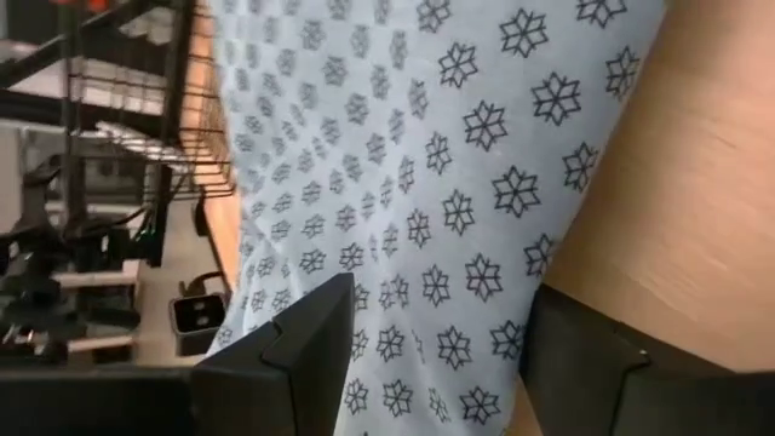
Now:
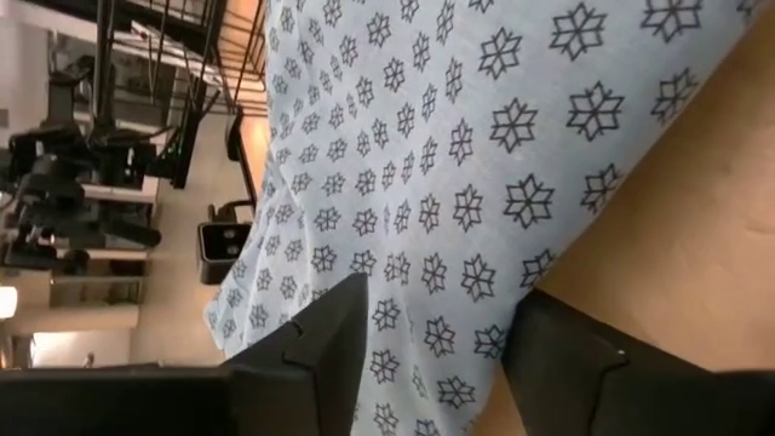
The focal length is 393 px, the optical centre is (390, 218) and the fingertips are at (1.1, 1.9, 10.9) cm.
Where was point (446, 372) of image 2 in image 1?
[466, 384]
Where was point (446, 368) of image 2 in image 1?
[466, 380]
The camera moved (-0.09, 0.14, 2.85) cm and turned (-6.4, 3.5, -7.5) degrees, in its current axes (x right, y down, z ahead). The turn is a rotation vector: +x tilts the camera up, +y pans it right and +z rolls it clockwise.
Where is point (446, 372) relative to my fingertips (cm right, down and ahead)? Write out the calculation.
In image 1: (466, 384)
Lens distortion: small
Without the rotation = (466, 384) rotated by (6.4, -3.5, 7.5) degrees = (420, 340)
Disparity in y = 340 − 372 = -32 px
Pixels from centre = 340 − 218 = 122 px
Depth = (focal length × move down − pixels from centre × move ahead) / disparity = (393 × 0.14 − 122 × 2.85) / (-32) = (55.02 − 347.7) / (-32) = -292.68 / (-32) = 9.1 cm
Right of the camera = (x − centre x) × depth / focal length = (446 − 390) × 9.1 / 393 = 1.3 cm
Down from the camera = (y − centre y) × depth / focal length = (372 − 218) × 9.1 / 393 = 3.6 cm
Offset = (right, down, depth) − fingertips = (1.3, 3.6, 9.1) − (1.1, 1.9, 10.9) = (0.2, 1.7, -1.8) cm
Between the fingers? maybe
